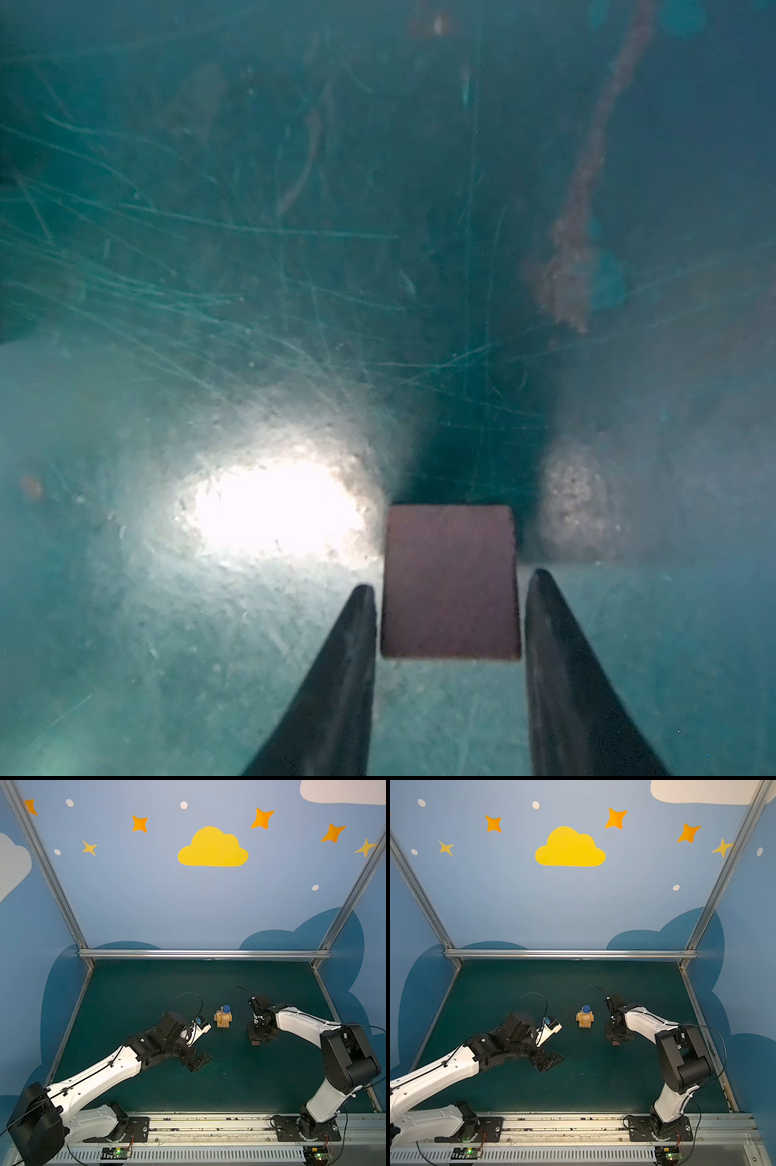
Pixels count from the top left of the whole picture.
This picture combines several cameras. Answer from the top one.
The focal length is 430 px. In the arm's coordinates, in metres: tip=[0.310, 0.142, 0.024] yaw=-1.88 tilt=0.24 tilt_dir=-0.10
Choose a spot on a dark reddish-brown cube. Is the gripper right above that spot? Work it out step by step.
Dark reddish-brown cube: at (450, 558)
Where the gripper would land: (424, 604)
Offset right in the image ≈ 0.006 m
Offset up in the image ≈ 0.010 m
Image right, in the arm's axes = (cos(yaw), sin(yaw)) = (cos(-1.88), sin(-1.88)) = (-0.304, -0.953)
Image up, in the arm's axes = (-sin(yaw), cos(yaw)) = (0.953, -0.304)
Move = offset right × image right + offset up × image up = 0.006 × (-0.304, -0.953) + 0.010 × (0.953, -0.304) = (0.008, -0.009) m
New position = tip + move = (0.310, 0.142) + (0.008, -0.009) = (0.318, 0.133) m
Length of the move = √(0.008² + (-0.009)²) = 0.012 m
Lined up (within 0.02 m)? 0.012 < 0.02, so yes
